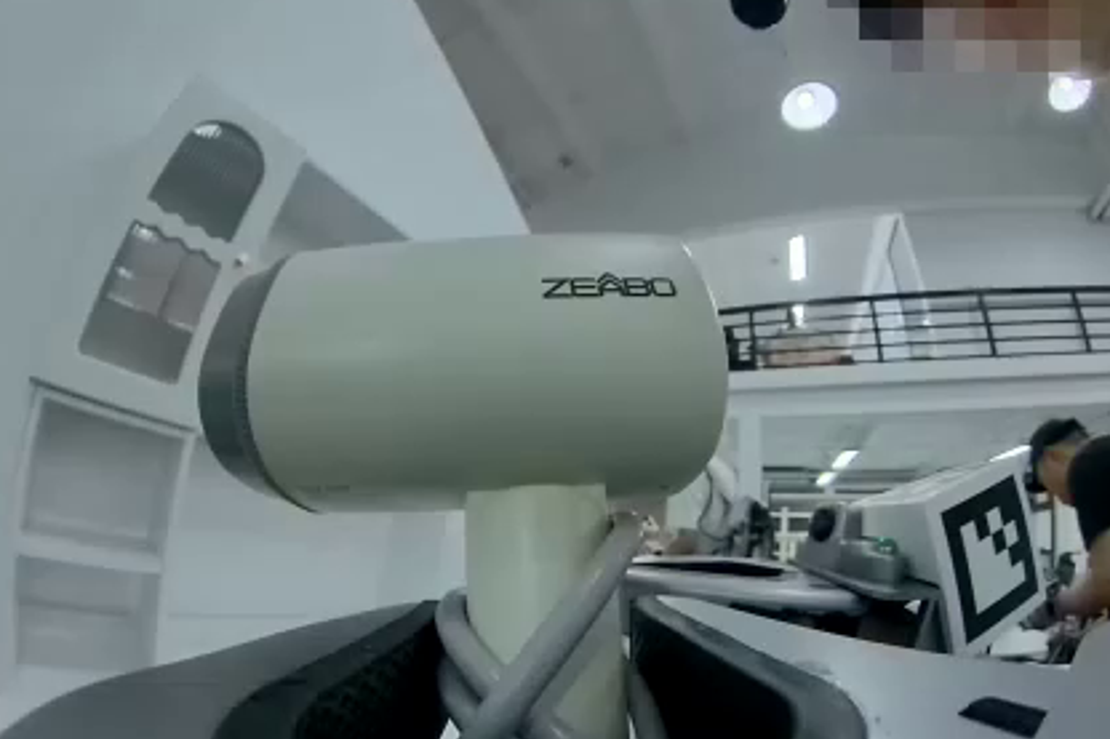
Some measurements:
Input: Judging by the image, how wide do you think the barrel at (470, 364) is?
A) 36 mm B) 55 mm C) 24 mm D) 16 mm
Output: B
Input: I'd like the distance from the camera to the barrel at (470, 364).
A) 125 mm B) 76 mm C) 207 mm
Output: B
